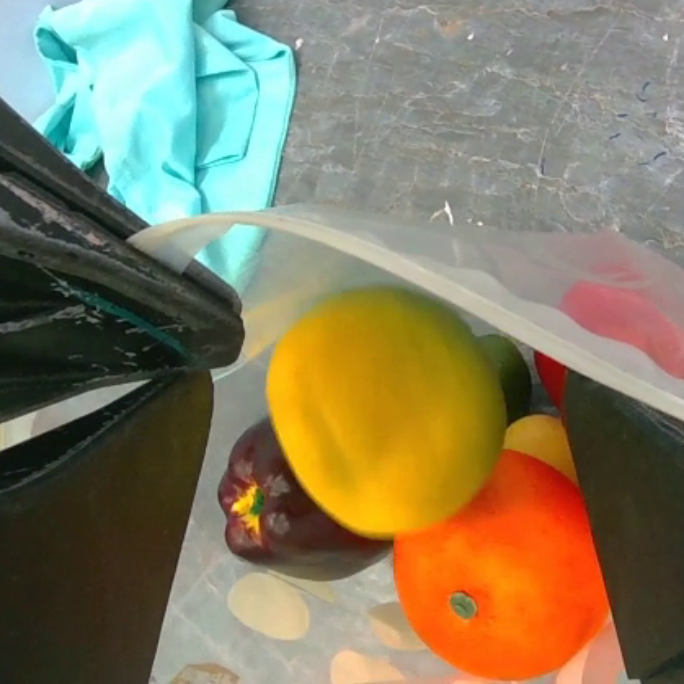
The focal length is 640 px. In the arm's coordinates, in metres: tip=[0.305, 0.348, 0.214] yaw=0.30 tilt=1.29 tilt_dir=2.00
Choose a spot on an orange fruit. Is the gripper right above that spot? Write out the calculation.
Orange fruit: at (500, 585)
Where the gripper would land: (433, 393)
Error right in the image ≈ 0.004 m
Error up in the image ≈ -0.051 m
Image right, in the arm's axes = (cos(yaw), sin(yaw)) = (cos(0.30), sin(0.30)) = (0.955, 0.296)
Image up, in the arm's axes = (-sin(yaw), cos(yaw)) = (-0.296, 0.955)
Move = error right * image right + error up * image up = 0.004 * (0.955, 0.296) + (-0.051) * (-0.296, 0.955) = (0.019, -0.048) m
New position = tip + move = (0.305, 0.348) + (0.019, -0.048) = (0.324, 0.300) m
Distance to move = sqrt(0.019^2 + (-0.048)^2) = 0.052 m
Lined up (within 0.02 m)? 0.052 >= 0.02, so no
